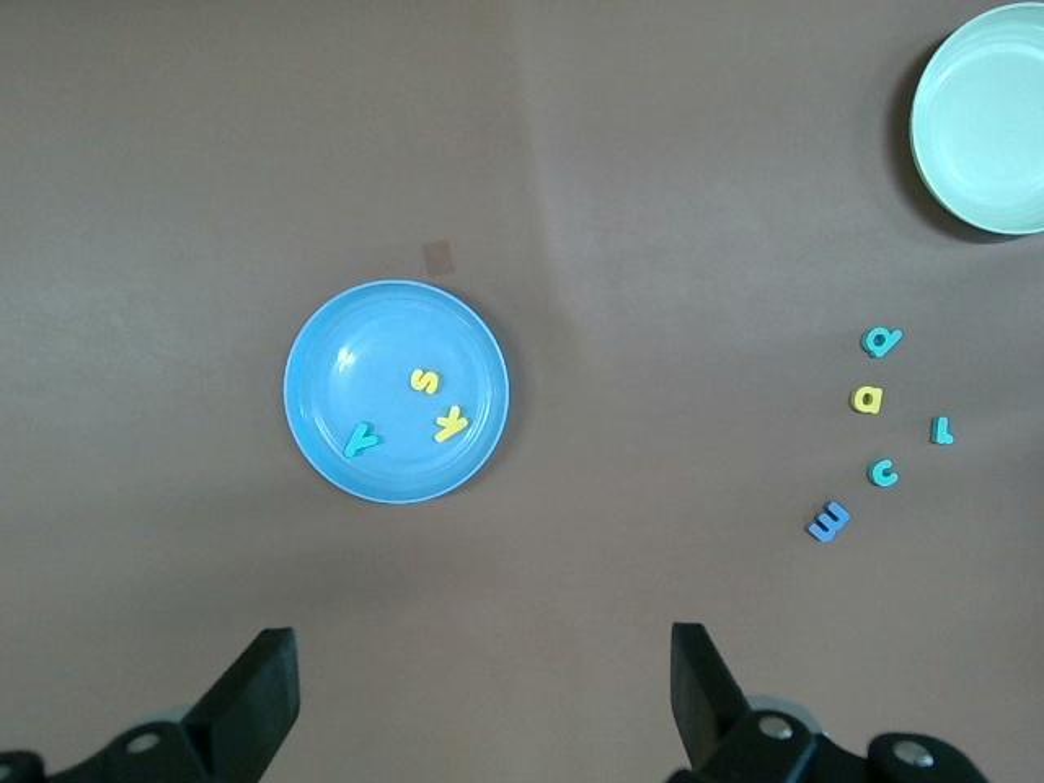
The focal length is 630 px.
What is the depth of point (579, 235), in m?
0.572
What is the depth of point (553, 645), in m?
0.602
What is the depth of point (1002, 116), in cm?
56.5
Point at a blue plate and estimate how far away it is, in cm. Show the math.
Position in the image: (367, 406)
Opposite edges: (284, 392), (508, 392)
Size in the image = 508 - 284 = 224 px
Real size ~ 19.7 cm
Depth = focal length * real size / size in the image = 630 * 19.7 / 224 = 55.4 cm
